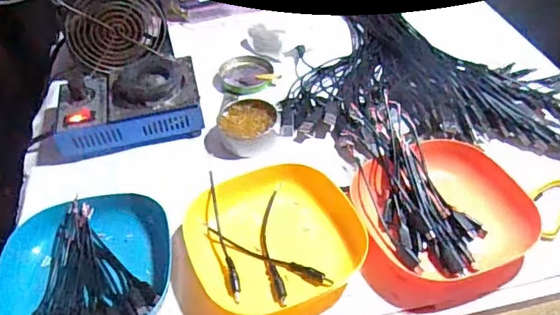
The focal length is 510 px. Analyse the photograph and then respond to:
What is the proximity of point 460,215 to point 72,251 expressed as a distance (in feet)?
1.101

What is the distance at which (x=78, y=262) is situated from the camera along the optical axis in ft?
1.433

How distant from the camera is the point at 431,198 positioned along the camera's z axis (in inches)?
17.67

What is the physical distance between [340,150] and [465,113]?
0.128 metres

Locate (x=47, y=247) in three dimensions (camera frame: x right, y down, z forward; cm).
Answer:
(-20.3, 7.8, 44.8)

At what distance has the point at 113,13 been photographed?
59.9cm

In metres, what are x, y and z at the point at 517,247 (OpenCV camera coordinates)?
(0.189, 0.072, 0.410)

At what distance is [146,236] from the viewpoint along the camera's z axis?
45.3 cm

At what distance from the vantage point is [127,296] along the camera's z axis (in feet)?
1.348

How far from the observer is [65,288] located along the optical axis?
0.423 metres

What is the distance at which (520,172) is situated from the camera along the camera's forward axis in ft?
1.605

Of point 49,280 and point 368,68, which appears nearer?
point 49,280

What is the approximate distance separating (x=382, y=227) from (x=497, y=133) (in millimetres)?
172

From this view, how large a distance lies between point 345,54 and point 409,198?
0.863ft

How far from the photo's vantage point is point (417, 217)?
438 millimetres

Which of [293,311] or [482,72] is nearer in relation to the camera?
[293,311]

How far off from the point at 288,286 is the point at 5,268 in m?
0.225

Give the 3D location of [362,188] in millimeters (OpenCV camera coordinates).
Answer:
(75, 28, 463)

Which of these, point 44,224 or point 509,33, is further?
point 509,33

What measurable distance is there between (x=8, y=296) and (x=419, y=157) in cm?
36.4

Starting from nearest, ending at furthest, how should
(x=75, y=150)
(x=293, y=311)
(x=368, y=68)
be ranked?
(x=293, y=311) → (x=75, y=150) → (x=368, y=68)

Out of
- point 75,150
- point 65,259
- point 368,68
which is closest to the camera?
point 65,259

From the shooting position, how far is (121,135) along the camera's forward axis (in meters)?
0.534
